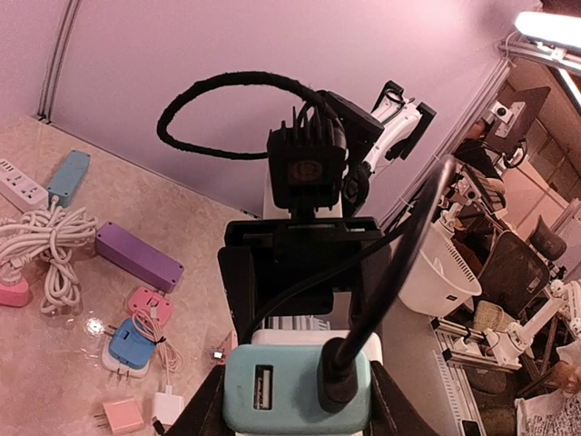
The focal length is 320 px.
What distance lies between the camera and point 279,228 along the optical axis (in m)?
0.200

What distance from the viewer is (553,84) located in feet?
9.378

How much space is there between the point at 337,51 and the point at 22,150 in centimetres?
74.6

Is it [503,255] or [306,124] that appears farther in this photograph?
[503,255]

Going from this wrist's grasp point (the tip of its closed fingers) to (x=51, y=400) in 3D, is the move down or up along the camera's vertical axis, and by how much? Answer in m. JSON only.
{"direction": "down", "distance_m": 0.169}

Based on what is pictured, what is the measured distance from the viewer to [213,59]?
660 millimetres

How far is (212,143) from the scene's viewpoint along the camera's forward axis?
0.772 meters

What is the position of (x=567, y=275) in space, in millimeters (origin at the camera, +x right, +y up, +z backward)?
(3304, -681, -2793)

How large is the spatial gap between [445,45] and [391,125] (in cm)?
44.1

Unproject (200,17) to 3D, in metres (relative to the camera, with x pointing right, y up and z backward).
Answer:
(-0.205, 0.450, -0.603)

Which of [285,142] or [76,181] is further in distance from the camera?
[76,181]

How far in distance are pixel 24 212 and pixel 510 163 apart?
1003mm

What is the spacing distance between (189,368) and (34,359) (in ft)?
0.733

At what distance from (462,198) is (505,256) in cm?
108.9

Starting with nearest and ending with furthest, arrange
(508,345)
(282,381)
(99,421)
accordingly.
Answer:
(282,381) → (99,421) → (508,345)

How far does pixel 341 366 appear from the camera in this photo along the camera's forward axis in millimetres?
68

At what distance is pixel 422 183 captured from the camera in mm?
831

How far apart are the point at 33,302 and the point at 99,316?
10.5cm

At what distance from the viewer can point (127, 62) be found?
2.123ft

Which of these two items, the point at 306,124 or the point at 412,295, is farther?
the point at 412,295

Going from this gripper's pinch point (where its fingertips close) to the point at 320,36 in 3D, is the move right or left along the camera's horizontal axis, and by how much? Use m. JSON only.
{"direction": "right", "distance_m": 0.062}

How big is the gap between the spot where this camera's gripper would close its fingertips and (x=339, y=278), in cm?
10.6

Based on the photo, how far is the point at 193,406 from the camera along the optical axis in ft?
0.223

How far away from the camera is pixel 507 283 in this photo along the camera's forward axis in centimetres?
158.9

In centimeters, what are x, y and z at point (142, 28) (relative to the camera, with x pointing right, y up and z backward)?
(-34.8, 44.6, -60.6)

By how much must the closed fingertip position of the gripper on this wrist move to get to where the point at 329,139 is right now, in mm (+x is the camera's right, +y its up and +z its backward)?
(16, 86, -46)

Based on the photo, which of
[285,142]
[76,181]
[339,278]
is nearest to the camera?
[285,142]
